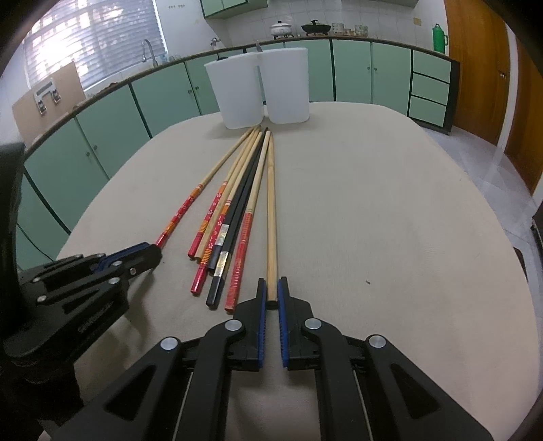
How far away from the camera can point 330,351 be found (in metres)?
0.06

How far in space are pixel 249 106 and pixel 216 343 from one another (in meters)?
0.31

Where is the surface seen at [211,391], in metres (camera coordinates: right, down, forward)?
(-0.017, 0.046, 0.045)

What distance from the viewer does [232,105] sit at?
0.27m

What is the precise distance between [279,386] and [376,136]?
0.935 ft

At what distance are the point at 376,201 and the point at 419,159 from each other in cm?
10.9

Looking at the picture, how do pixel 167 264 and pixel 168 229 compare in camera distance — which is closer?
pixel 167 264

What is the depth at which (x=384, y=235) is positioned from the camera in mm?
132

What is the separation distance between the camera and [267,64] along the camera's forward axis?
21.1 cm

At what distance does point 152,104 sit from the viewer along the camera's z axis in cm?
107.9

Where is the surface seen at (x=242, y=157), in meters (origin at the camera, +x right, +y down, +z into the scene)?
(-0.033, -0.084, 0.227)

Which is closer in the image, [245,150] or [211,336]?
[211,336]

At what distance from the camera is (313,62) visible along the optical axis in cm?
143.8

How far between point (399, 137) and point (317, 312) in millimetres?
258

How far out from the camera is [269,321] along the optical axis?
0.11m

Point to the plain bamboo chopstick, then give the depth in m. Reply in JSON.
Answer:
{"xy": [272, 210], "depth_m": 0.161}

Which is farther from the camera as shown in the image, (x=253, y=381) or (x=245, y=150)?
(x=245, y=150)

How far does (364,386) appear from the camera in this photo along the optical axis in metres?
0.05
